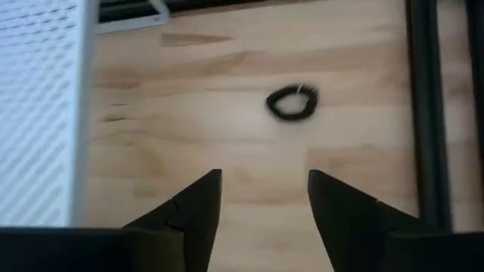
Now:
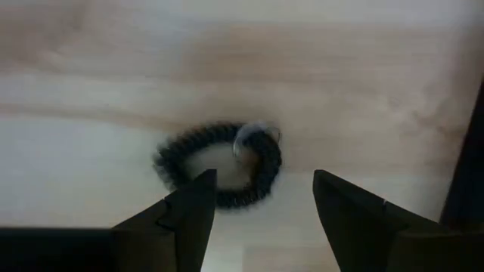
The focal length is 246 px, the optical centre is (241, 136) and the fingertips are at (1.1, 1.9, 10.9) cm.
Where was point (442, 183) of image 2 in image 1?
[407, 108]
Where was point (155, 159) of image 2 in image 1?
[264, 103]
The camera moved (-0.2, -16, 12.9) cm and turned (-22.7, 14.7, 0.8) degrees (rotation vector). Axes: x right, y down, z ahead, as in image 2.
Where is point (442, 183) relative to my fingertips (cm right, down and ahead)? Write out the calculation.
Same point in image 1: (407, 108)
Lens distortion: small
Without the rotation = (407, 108) rotated by (22.7, -14.7, -0.8) degrees = (340, 8)
Parallax in y = 8 - 183 = -175 px
Pixels from centre = 8 - 136 = -128 px
Depth = (focal length × move down - pixels from centre × move ahead) / parallax = (246 × (-16) - (-128) × 12.9) / (-175) = (-3936 - (-1651.2)) / (-175) = -2284.8 / (-175) = 13.1 cm
Right of the camera = (x - centre x) × depth / focal length = (442 - 241) × 13.1 / 246 = 10.7 cm
Down from the camera = (y - centre y) × depth / focal length = (183 - 136) × 13.1 / 246 = 2.5 cm
From the fingertips = (right, down, depth) - fingertips = (10.7, 2.5, 13.1) - (1.1, 1.9, 10.9) = (9.6, 0.6, 2.2) cm
Between the fingers? no
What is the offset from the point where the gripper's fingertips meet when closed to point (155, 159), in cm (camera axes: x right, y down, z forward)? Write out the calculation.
Same point in image 1: (264, 103)
Lens distortion: small
Without the rotation = (264, 103) rotated by (22.7, -14.7, -0.8) degrees = (197, -9)
Parallax in y = -9 - 159 = -168 px
Pixels from centre = -9 - 136 = -145 px
Depth = (focal length × move down - pixels from centre × move ahead) / parallax = (246 × (-16) - (-145) × 12.9) / (-168) = (-3936 - (-1870.5)) / (-168) = -2065.5 / (-168) = 12.3 cm
Right of the camera = (x - centre x) × depth / focal length = (155 - 241) × 12.3 / 246 = -4.3 cm
Down from the camera = (y - centre y) × depth / focal length = (159 - 136) × 12.3 / 246 = 1.2 cm
From the fingertips = (right, down, depth) - fingertips = (-4.3, 1.2, 12.3) - (1.1, 1.9, 10.9) = (-5.4, -0.7, 1.4) cm
Between the fingers? no
